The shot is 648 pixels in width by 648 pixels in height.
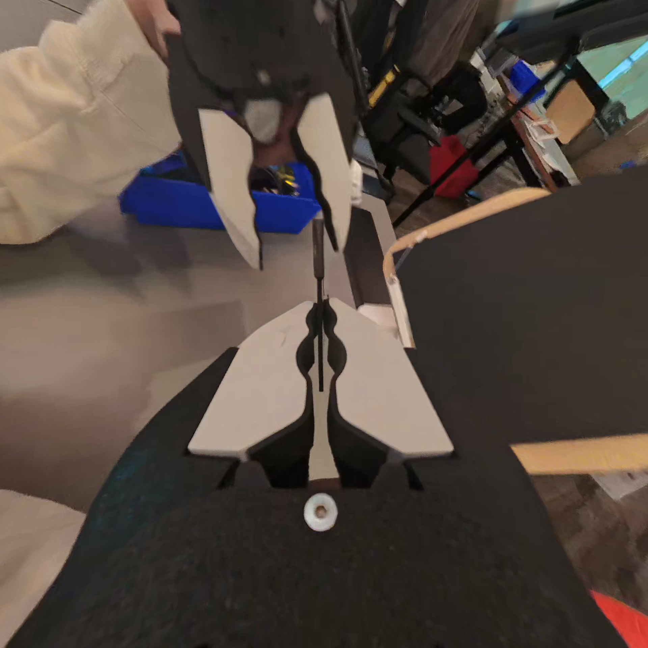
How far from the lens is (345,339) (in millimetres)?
100

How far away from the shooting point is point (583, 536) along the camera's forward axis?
5.455 feet

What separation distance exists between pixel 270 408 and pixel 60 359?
358mm

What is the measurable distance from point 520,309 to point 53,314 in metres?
0.551

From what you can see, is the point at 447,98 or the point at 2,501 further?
the point at 447,98

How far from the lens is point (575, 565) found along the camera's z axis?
5.053ft

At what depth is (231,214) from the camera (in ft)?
0.557

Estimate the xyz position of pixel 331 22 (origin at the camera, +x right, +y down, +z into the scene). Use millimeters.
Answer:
(27, -1085, 977)

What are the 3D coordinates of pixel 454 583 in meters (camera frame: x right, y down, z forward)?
(0.020, 0.039, 0.041)

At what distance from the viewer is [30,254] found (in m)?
0.320

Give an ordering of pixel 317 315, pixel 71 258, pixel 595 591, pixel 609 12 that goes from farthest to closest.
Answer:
1. pixel 595 591
2. pixel 609 12
3. pixel 71 258
4. pixel 317 315

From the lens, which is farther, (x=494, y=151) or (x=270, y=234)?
(x=494, y=151)

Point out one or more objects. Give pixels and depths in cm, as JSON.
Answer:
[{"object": "blue bin", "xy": [175, 207], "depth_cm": 37.3}, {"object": "thin black flat plate", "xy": [318, 252], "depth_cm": 12.2}]

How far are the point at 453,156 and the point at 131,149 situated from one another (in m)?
2.895

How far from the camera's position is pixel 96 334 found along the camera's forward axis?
32.3 cm

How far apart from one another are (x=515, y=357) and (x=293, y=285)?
1.132ft

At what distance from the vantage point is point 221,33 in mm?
138

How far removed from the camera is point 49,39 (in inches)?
7.89
